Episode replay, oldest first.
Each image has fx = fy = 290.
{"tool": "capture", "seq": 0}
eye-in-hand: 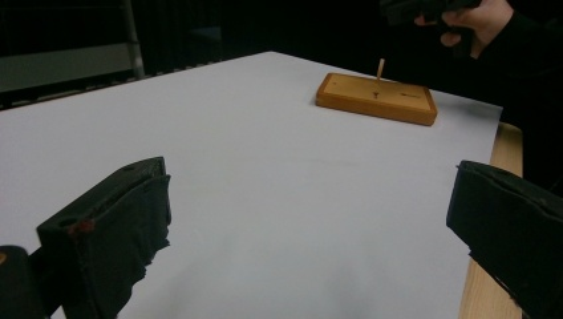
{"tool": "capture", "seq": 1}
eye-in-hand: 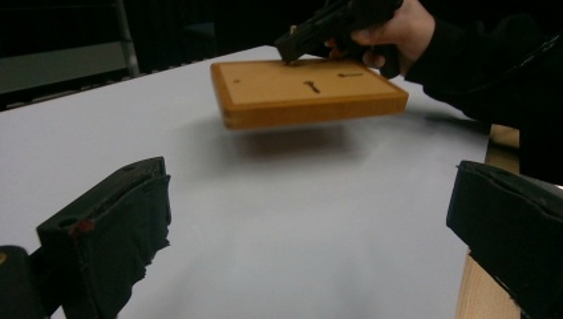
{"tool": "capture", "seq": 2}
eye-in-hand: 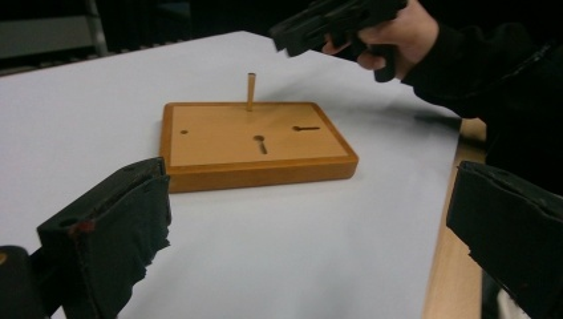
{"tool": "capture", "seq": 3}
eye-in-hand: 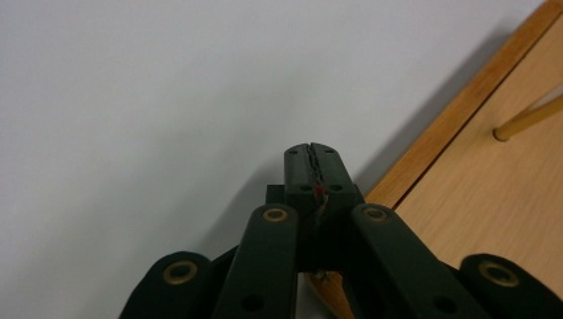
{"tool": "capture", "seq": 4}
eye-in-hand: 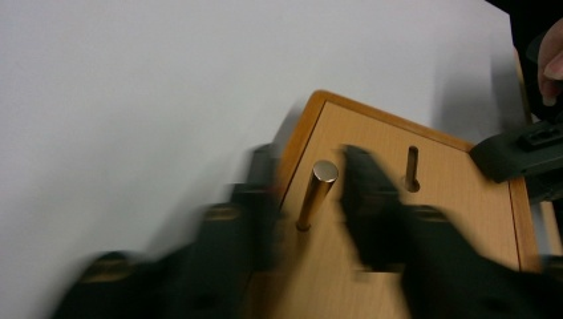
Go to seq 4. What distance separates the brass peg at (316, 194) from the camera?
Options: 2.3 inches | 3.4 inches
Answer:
3.4 inches
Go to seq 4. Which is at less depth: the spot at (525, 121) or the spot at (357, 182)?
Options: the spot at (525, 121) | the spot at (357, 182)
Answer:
the spot at (357, 182)
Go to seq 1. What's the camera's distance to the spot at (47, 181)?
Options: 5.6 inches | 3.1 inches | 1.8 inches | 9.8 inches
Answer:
9.8 inches
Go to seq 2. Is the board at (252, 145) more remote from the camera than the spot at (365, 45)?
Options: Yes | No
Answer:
No
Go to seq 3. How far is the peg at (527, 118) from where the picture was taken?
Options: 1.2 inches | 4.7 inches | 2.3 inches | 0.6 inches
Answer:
4.7 inches
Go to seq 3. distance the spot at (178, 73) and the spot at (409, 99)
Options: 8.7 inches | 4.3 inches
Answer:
4.3 inches
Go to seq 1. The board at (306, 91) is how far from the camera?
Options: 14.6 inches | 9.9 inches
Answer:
9.9 inches
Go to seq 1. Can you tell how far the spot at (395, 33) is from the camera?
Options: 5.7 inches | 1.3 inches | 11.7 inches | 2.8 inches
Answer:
11.7 inches
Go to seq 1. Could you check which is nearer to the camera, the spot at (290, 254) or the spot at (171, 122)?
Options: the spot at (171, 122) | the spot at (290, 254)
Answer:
the spot at (290, 254)
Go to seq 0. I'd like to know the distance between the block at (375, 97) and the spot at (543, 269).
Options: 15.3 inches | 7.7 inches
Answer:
15.3 inches
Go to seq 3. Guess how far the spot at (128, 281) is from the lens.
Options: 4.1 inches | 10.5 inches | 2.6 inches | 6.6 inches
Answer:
4.1 inches
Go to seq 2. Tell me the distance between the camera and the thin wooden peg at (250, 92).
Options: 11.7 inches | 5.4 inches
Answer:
11.7 inches
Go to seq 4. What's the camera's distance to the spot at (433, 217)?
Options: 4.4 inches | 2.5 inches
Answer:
2.5 inches
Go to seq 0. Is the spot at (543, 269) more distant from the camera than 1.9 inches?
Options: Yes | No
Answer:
Yes
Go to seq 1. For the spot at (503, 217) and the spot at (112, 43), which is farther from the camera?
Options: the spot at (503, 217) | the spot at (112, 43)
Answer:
the spot at (112, 43)
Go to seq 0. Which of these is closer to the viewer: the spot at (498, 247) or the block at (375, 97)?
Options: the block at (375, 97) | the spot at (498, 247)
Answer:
the spot at (498, 247)
